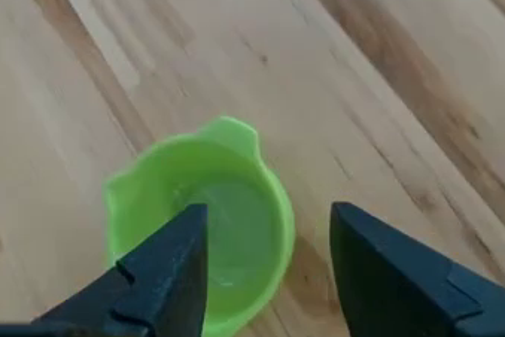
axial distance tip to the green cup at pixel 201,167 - 2.8 inches
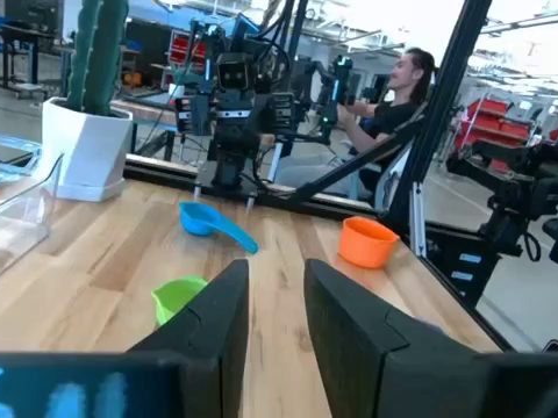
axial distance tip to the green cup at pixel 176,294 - 9.4 inches
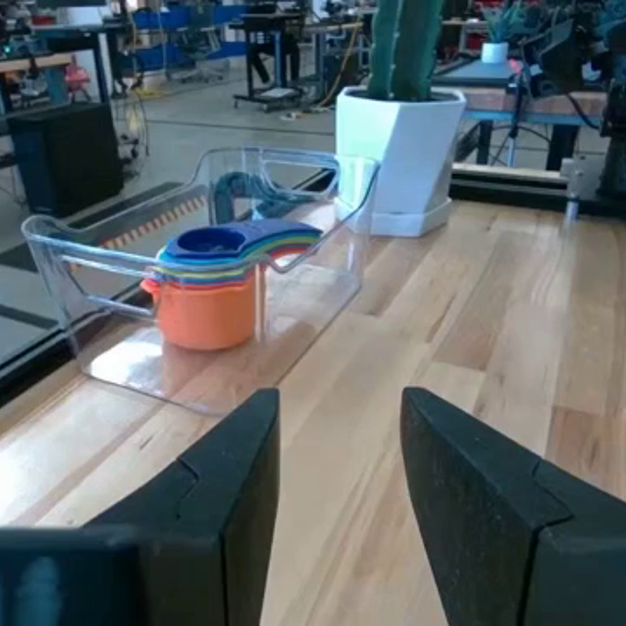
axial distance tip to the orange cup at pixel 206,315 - 10.5 inches
